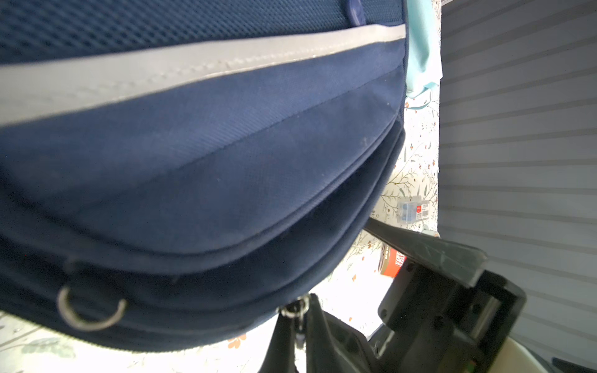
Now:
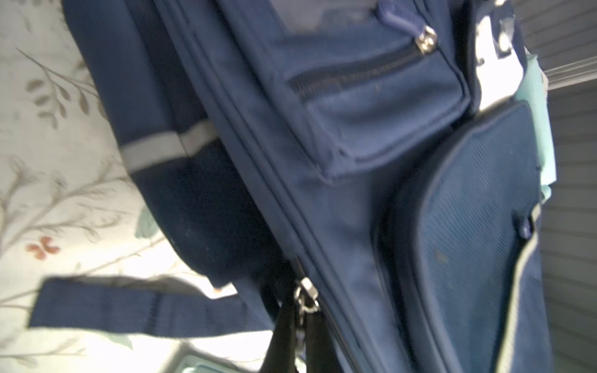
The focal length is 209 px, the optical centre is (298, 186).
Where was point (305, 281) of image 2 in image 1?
moved
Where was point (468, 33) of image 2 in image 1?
out of view
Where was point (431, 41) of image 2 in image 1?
out of view
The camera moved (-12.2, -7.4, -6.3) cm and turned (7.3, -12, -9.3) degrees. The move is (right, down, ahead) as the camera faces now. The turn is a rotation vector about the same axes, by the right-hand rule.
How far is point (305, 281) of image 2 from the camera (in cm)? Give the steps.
Match in image 1: it moved, so can't triangulate
Estimated depth ≈ 8.4 cm
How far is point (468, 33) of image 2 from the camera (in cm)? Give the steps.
Match in image 1: out of view, so can't triangulate
Estimated depth ≈ 13.6 cm
